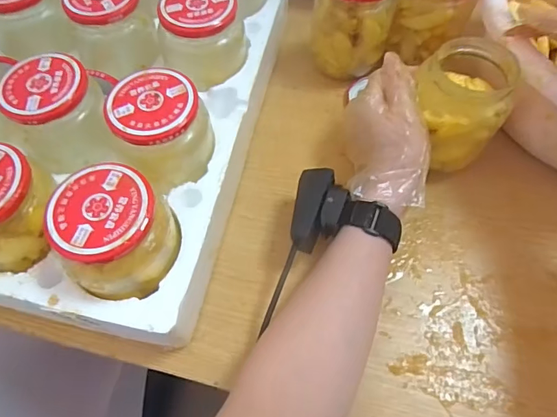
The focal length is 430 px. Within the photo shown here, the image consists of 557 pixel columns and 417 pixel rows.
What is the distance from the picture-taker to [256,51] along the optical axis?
420 millimetres

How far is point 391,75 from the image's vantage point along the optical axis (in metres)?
0.388

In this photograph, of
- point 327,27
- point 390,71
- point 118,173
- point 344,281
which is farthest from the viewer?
point 327,27

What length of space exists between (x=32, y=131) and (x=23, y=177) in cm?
6.7

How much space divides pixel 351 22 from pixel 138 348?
36.2cm

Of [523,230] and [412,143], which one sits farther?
[523,230]

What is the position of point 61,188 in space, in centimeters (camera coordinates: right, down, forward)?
(-14.7, -1.3, 28.3)

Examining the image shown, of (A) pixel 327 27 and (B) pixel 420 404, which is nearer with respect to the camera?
(B) pixel 420 404

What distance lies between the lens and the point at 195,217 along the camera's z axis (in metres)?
0.341

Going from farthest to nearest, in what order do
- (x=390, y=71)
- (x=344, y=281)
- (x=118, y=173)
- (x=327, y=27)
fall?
(x=327, y=27)
(x=390, y=71)
(x=344, y=281)
(x=118, y=173)

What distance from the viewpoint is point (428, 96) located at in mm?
368

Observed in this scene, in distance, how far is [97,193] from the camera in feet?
0.925

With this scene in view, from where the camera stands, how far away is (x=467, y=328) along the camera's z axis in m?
0.373

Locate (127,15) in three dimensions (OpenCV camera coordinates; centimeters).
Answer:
(-13.8, -17.7, 37.6)

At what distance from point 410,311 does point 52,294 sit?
0.285m

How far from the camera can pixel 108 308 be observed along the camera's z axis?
1.001 ft

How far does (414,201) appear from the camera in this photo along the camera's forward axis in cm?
35.8

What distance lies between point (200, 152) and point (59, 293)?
5.91 inches

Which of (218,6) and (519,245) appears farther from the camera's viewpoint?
(519,245)

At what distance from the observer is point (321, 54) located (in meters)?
0.467

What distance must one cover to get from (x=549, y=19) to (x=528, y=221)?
0.180 meters

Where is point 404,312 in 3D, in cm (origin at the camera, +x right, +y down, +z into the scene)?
(10.5, 8.6, 38.0)

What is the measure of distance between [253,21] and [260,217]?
0.205m
